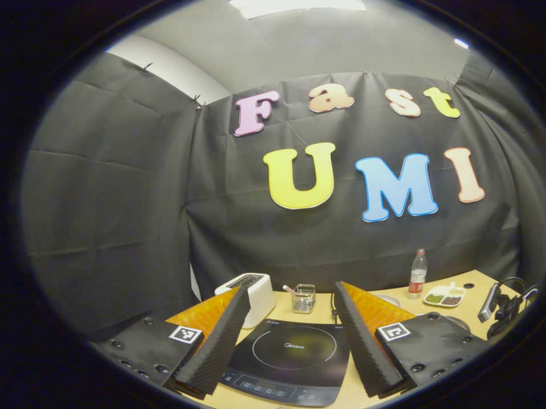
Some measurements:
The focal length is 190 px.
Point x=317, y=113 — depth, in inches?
~33.6 inches.

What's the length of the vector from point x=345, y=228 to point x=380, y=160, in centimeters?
~40.2 centimeters.

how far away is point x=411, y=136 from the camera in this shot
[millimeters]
~666 millimeters.

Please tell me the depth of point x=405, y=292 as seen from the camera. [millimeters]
~535 millimeters.

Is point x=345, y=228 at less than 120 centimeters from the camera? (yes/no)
Yes.

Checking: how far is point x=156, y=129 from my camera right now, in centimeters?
~87.0 centimeters.

